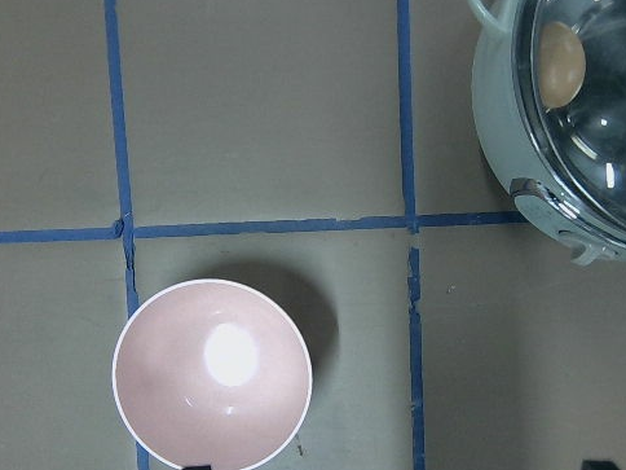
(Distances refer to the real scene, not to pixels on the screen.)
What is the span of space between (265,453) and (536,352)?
23.7 centimetres

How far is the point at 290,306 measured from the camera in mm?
509

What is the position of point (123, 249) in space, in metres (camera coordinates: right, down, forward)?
(-0.160, 0.012, 0.519)

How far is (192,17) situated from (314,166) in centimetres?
15.7

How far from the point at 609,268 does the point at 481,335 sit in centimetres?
11.9

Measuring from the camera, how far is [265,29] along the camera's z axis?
1.645 ft

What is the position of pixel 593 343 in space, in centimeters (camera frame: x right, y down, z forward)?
(23.5, 9.1, 48.8)

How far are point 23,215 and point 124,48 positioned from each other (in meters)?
0.164

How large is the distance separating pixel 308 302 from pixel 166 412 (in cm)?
14.4

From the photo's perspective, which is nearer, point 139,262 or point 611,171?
point 611,171

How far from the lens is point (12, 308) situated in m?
0.528

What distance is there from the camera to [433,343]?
1.640ft

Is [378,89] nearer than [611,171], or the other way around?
[611,171]

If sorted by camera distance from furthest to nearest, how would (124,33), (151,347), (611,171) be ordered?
1. (124,33)
2. (151,347)
3. (611,171)

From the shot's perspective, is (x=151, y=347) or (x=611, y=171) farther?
(x=151, y=347)

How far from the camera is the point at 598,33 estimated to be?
0.437 meters

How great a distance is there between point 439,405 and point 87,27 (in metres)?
0.431

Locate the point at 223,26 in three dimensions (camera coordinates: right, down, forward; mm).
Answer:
(-73, -170, 504)

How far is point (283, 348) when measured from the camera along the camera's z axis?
490 millimetres

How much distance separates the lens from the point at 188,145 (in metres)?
0.511

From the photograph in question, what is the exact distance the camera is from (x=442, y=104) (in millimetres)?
492

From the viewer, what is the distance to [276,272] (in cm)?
50.9

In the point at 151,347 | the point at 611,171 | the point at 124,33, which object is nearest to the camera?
the point at 611,171
